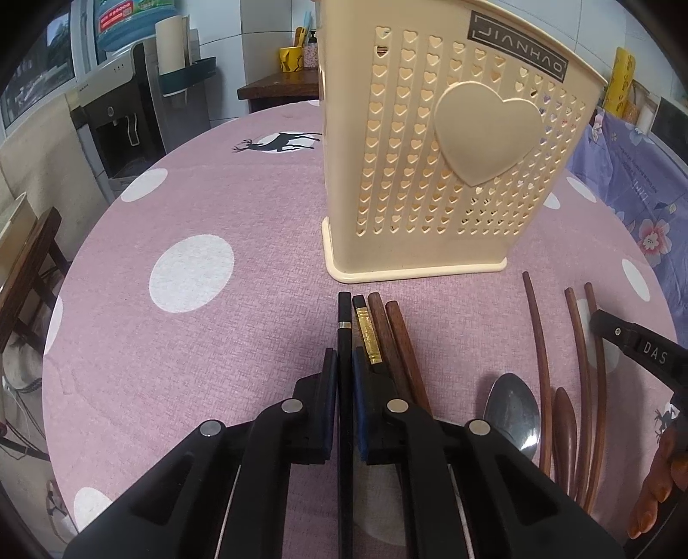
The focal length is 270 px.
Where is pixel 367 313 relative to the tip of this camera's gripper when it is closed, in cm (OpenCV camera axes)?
(1.3, -2.1, 1.3)

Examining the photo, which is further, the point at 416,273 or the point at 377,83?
the point at 416,273

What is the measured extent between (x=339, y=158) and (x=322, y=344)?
0.09 metres

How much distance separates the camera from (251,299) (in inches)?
5.97

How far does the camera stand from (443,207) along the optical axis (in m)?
0.12

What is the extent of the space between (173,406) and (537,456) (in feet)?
0.67

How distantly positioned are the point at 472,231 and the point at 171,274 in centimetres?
20.3

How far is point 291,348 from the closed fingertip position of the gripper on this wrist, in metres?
0.03

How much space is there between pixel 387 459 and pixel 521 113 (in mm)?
138

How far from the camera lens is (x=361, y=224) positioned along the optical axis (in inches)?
5.11

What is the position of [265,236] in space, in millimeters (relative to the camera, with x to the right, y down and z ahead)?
(-57, -38, 183)

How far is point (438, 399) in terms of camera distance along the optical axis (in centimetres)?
12.1

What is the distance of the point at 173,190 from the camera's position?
22.4cm

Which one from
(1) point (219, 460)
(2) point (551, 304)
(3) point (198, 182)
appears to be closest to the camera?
(1) point (219, 460)

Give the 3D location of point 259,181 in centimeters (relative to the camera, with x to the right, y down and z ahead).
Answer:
(-8.1, -10.2, 22.7)

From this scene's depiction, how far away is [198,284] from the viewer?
6.17 inches

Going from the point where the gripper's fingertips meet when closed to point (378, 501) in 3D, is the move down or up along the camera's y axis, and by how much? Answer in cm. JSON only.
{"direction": "down", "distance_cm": 6.2}

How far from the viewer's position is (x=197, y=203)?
8.23 inches

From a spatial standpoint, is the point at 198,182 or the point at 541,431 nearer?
the point at 541,431

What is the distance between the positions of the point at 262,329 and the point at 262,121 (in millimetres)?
353

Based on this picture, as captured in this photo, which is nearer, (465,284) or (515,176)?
(515,176)

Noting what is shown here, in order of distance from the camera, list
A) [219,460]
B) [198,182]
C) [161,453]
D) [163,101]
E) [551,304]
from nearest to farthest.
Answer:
[219,460] < [161,453] < [551,304] < [198,182] < [163,101]

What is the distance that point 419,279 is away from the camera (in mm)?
165

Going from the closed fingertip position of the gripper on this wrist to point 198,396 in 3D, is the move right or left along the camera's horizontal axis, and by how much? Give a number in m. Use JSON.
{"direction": "left", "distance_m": 0.077}

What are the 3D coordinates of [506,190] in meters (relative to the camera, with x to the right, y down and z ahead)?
(0.086, -0.053, 0.115)

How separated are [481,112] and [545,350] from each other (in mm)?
145

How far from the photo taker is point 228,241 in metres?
0.18
